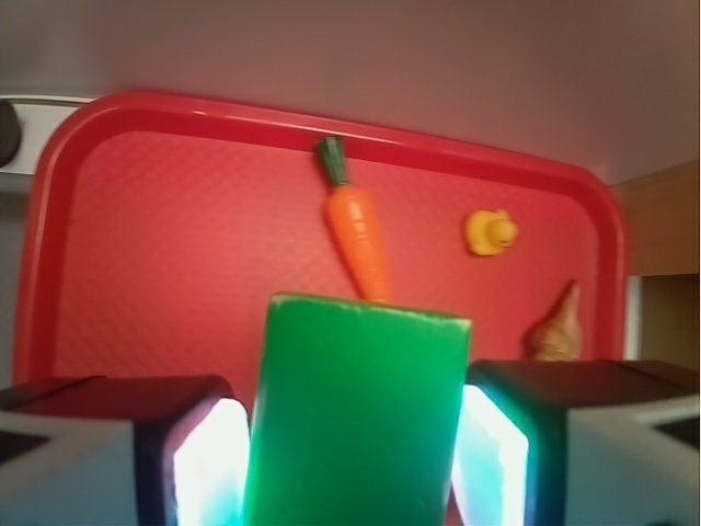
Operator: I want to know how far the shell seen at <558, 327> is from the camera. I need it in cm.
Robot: 26 centimeters.
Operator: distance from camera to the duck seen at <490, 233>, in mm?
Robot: 254 millimeters.
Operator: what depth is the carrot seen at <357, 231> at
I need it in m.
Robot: 0.23 meters.
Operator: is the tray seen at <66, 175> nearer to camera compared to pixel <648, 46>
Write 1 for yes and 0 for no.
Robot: 0
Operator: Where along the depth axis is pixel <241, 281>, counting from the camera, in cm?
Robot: 23 centimeters.
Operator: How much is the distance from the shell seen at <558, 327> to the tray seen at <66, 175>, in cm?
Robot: 35 centimeters.
